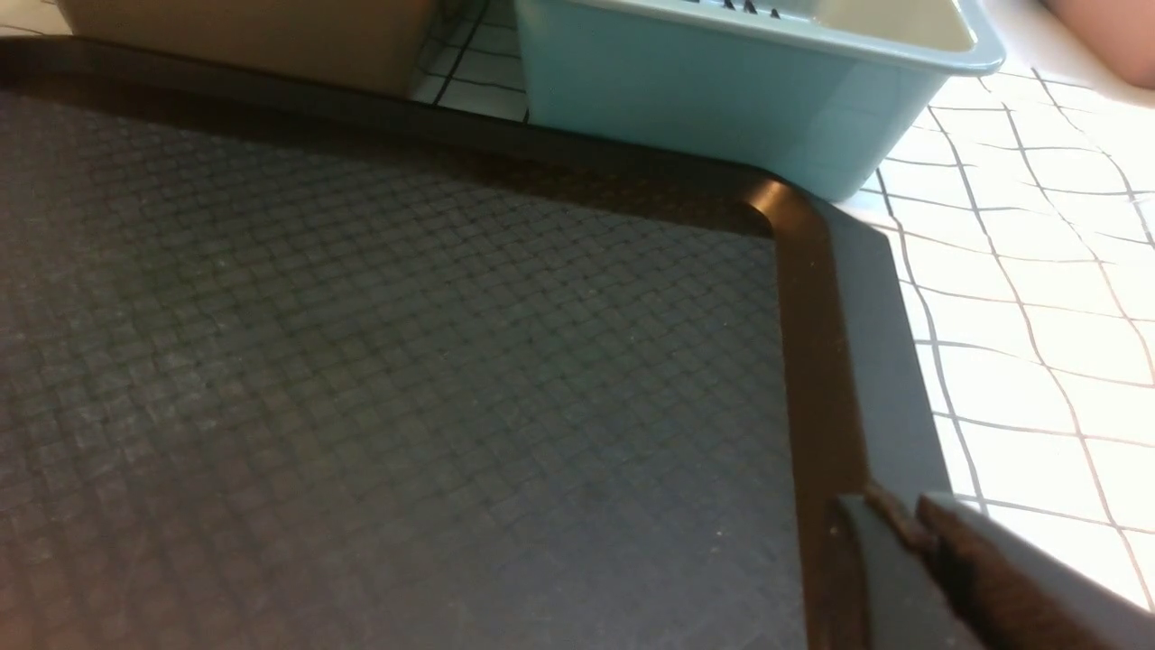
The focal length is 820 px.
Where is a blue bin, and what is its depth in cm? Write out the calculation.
Pixel: (722, 100)
Opposite edges: (529, 101), (929, 101)
Span in the image = 929 - 529 = 400 px
Real span ≈ 16.5 cm
Distance = focal length · real span / span in the image = 820 · 16.5 / 400 = 33.8 cm
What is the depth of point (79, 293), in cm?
26.0
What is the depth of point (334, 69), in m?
0.35
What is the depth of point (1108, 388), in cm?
29.8
